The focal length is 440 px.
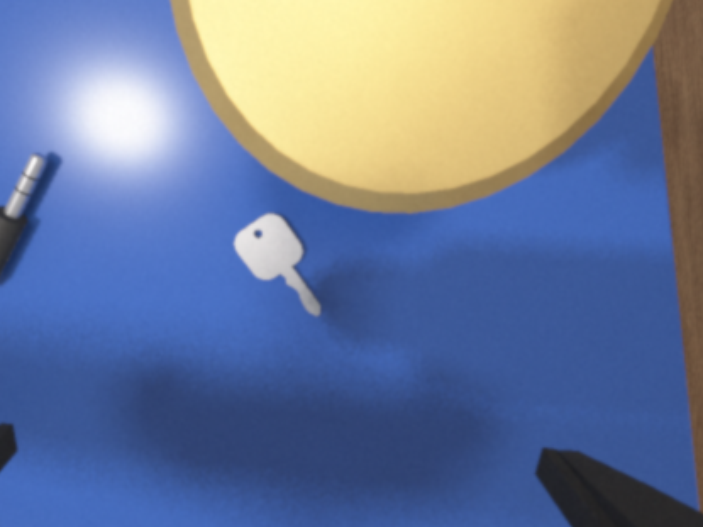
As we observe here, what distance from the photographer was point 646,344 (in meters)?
0.211

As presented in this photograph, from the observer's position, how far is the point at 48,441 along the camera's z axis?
209mm

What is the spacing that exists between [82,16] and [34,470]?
0.224 metres

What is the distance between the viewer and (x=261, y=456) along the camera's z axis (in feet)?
0.718

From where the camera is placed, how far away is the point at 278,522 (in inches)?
9.15

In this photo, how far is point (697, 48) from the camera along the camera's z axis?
101.2cm

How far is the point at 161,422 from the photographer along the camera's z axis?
0.210 m

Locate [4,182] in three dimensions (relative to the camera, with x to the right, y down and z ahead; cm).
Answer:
(-14.8, -3.5, 16.9)

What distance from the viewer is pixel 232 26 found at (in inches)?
2.49

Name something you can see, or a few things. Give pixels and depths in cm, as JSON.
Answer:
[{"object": "plug", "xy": [4, 229], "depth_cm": 16.3}, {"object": "can", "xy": [414, 68], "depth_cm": 6.7}, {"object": "key", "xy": [275, 255], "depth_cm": 18.4}]

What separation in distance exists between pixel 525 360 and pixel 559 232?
0.059 meters

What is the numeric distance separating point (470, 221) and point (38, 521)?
0.280 metres

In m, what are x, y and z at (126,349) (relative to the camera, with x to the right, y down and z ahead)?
(-0.108, 0.041, 0.196)

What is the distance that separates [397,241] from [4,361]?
0.647 ft

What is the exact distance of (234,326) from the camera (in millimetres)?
196
